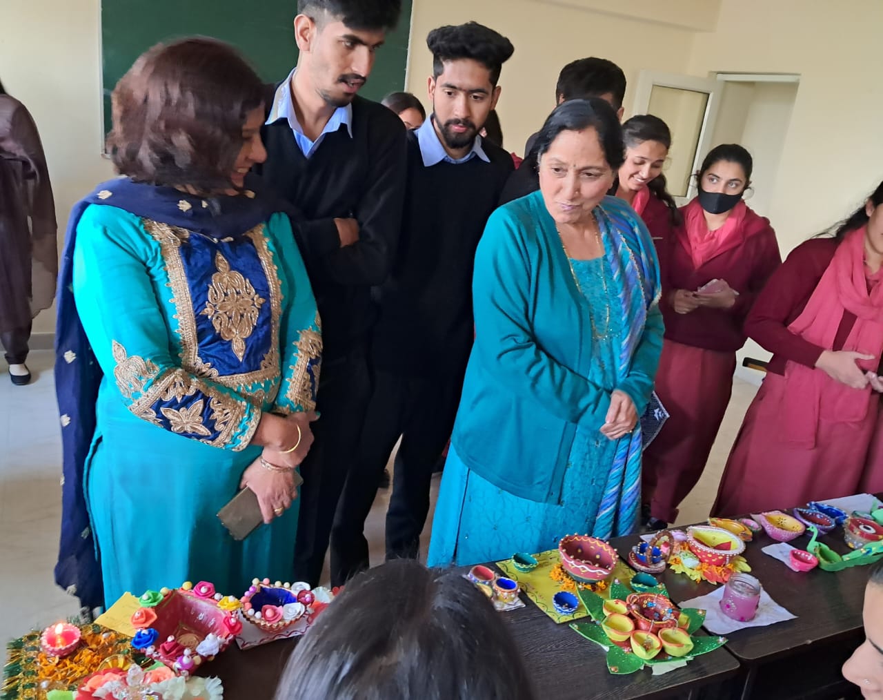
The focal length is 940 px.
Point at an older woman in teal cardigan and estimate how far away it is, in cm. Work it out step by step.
Position in the image: (555, 357)
Opposite edges: (520, 548), (598, 103)
Size in pixels = √((598 - 520)² + (548 - 103)²) = 452 px
Actual size ≈ 104.6 cm
Distance = focal length · actual size / size in pixels = 940 · 104.6 / 452 = 217.5 cm
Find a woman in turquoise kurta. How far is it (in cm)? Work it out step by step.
Position in the image: (185, 340)
Opposite edges: (176, 583), (189, 40)
Size in pixels = √((189 - 176)² + (583 - 40)²) = 543 px
Actual size ≈ 108.1 cm
Distance = focal length · actual size / size in pixels = 940 · 108.1 / 543 = 187.1 cm
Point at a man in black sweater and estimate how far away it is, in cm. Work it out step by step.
Position in the image: (428, 296)
Opposite edges: (366, 566), (481, 27)
Size in pixels = √((481 - 366)² + (566 - 27)²) = 551 px
Actual size ≈ 148.9 cm
Distance = focal length · actual size / size in pixels = 940 · 148.9 / 551 = 254.0 cm
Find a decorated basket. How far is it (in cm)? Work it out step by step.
Position in the image: (185, 625)
Opposite edges: (135, 634), (236, 617)
Size in pixels = √((236 - 135)² + (634 - 617)²) = 102 px
Actual size ≈ 18.1 cm
Distance = focal length · actual size / size in pixels = 940 · 18.1 / 102 = 166.8 cm
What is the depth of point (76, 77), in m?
4.238
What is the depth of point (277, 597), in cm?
173.1
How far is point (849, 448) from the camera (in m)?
2.771
